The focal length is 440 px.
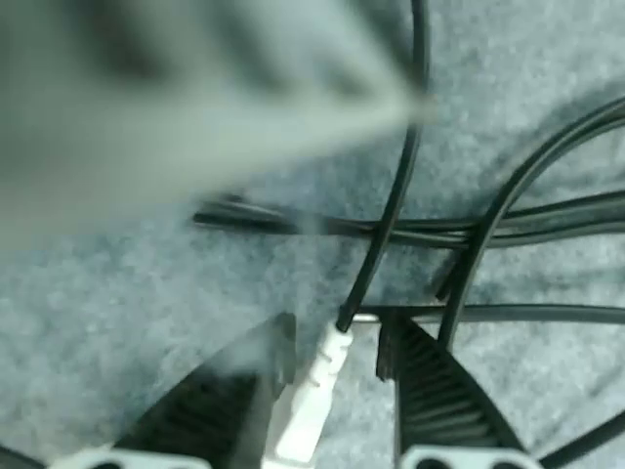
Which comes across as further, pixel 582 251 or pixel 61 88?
pixel 582 251

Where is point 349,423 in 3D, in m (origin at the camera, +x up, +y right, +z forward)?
(-0.056, 0.008, 0.132)

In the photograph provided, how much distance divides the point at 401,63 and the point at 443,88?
12 millimetres

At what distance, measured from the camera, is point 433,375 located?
9.6cm

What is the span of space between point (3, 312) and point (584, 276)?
15.9 centimetres

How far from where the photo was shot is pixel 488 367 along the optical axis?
0.133 metres

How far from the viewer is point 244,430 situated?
0.082 m

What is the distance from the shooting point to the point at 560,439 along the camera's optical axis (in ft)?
0.471

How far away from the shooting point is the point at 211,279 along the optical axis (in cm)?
11.6

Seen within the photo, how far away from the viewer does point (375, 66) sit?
0.354 feet

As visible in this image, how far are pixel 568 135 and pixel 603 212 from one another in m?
0.024

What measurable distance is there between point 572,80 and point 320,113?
0.067 metres

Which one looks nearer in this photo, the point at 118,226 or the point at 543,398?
the point at 118,226

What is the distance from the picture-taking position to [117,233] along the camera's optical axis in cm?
11.0

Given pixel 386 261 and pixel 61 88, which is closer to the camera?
pixel 61 88

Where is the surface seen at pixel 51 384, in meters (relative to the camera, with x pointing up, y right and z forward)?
(-0.040, -0.073, 0.117)

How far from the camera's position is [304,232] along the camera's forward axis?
0.379 ft

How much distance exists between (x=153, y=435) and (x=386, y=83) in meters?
0.091

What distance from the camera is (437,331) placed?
0.419ft

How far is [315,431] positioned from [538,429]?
0.075 meters

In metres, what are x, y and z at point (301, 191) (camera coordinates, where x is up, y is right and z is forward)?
(0.011, -0.006, 0.113)
